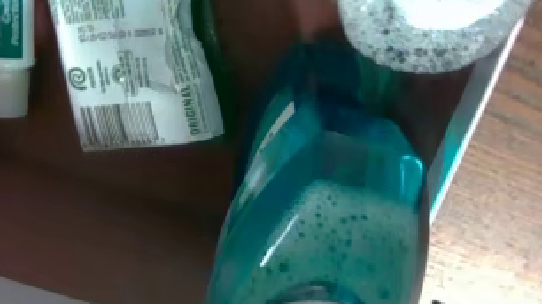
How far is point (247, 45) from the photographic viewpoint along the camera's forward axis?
219 mm

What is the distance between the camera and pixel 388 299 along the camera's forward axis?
0.349ft

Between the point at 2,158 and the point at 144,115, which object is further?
the point at 2,158

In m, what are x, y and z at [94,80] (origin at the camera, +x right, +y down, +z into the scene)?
(-0.059, -0.024, 0.192)

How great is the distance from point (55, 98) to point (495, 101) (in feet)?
0.567

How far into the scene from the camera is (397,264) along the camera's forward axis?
0.353 ft

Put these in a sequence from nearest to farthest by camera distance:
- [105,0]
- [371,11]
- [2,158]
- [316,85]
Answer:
[371,11] → [316,85] → [105,0] → [2,158]

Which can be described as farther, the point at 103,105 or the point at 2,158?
the point at 2,158

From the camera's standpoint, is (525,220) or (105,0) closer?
(105,0)

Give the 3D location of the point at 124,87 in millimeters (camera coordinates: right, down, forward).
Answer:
(-49, -22, 192)

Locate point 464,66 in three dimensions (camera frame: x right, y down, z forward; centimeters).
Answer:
(4.5, -2.0, 13.3)

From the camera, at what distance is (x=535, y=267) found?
0.250m

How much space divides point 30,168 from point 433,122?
0.165m

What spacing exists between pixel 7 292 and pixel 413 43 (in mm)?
126

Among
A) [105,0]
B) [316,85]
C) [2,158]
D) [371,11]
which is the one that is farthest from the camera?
[2,158]

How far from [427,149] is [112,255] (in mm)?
113

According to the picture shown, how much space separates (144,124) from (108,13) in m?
0.038

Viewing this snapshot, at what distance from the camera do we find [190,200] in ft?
0.788

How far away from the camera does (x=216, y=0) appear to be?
0.213 metres

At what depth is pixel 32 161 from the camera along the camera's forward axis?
0.233m

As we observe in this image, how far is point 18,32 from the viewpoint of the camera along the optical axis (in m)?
0.202

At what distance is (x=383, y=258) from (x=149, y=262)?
0.113 meters

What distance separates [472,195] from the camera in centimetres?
23.9
